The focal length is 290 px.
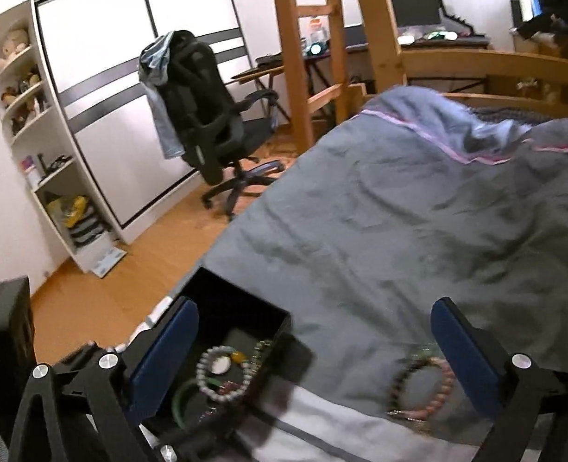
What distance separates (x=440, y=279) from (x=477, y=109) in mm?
639

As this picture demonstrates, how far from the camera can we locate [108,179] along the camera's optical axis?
1696mm

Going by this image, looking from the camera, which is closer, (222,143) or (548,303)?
(548,303)

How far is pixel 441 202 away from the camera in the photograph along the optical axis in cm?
39.1

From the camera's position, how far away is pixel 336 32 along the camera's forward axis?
0.725 metres

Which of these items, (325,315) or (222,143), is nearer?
(325,315)

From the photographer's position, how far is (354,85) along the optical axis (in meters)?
0.865

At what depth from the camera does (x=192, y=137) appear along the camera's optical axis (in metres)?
1.365

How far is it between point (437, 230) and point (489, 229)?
0.077 m

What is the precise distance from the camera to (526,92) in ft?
3.432

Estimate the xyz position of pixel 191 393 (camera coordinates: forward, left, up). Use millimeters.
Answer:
(274, 109, -181)

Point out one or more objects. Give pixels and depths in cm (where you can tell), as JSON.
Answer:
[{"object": "black office chair", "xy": [205, 108], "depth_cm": 134.8}, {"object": "pink bead bracelet", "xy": [423, 387]}, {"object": "box", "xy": [242, 308], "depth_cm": 30.7}, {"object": "grey duvet", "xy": [455, 210], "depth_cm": 36.8}]

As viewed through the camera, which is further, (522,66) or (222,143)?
(222,143)

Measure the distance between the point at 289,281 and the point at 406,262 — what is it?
5.87 inches

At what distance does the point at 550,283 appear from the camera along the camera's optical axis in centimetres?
21.1

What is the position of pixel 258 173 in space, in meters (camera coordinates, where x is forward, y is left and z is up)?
(1.804, 0.168, 0.366)

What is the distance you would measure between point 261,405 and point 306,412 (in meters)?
0.049

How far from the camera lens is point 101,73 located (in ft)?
4.759
